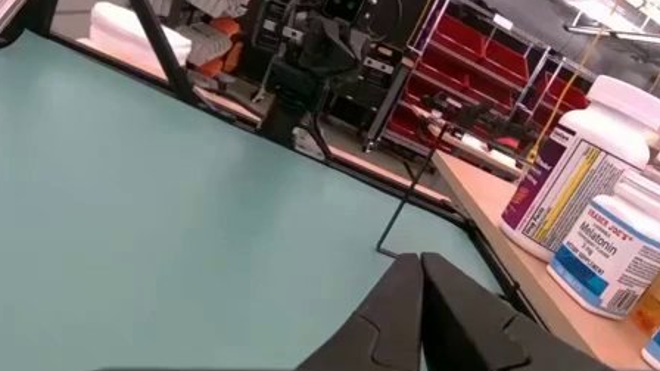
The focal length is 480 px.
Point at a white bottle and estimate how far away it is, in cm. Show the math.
Location: (619, 246)
Endpoints: (579, 302), (659, 187)
Apparent size = sqrt((659 - 579)**2 + (302 - 187)**2) = 140 px
Physical size ~ 8.0 cm
Distance = focal length * physical size / apparent size = 480 * 8.0 / 140 = 27.4 cm
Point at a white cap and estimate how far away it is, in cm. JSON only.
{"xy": [612, 92], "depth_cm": 31.3}
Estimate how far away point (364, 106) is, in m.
4.72
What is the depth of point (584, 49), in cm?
475.0
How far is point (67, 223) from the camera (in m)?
0.37
